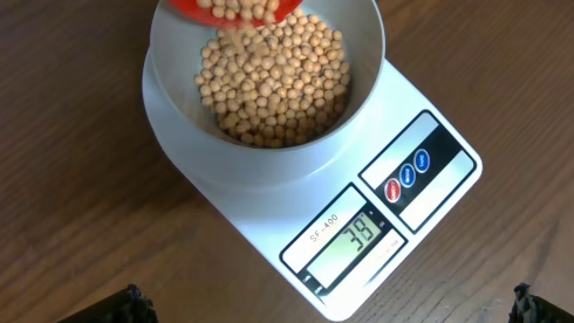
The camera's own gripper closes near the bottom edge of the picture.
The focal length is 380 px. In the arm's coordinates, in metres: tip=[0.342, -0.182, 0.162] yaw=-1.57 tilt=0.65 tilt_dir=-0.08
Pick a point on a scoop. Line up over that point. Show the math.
Scoop: at (189, 6)
Spot straight below the gripper: (316, 278)
Gap right in the picture: about -0.064 m
Gap up in the picture: about 0.127 m
Picture right, in the arm's axes = (cos(yaw), sin(yaw)) = (cos(-1.57), sin(-1.57)) = (0.001, -1.000)
Picture up, in the arm's axes = (-sin(yaw), cos(yaw)) = (1.000, 0.001)
Move = gap right * picture right + gap up * picture up = -0.064 * (0.001, -1.000) + 0.127 * (1.000, 0.001) = (0.127, 0.064) m
Goal = tip + move = (0.342, -0.182) + (0.127, 0.064) = (0.469, -0.118) m
Distance to move = sqrt(0.127^2 + 0.064^2) = 0.142 m
Lined up to begin with (within 0.02 m)? 0.142 >= 0.02, so no
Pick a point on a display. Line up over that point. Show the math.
Display: at (361, 232)
Spot straight below the gripper: (316, 278)
Gap right in the picture: about 0.029 m
Gap up in the picture: about 0.030 m
Picture right, in the arm's axes = (cos(yaw), sin(yaw)) = (cos(-1.57), sin(-1.57)) = (0.001, -1.000)
Picture up, in the arm's axes = (-sin(yaw), cos(yaw)) = (1.000, 0.001)
Move = gap right * picture right + gap up * picture up = 0.029 * (0.001, -1.000) + 0.030 * (1.000, 0.001) = (0.030, -0.029) m
Goal = tip + move = (0.342, -0.182) + (0.030, -0.029) = (0.372, -0.211) m
Distance to move = sqrt(0.030^2 + (-0.029)^2) = 0.042 m
Lined up to begin with (within 0.02 m)? 0.042 >= 0.02, so no
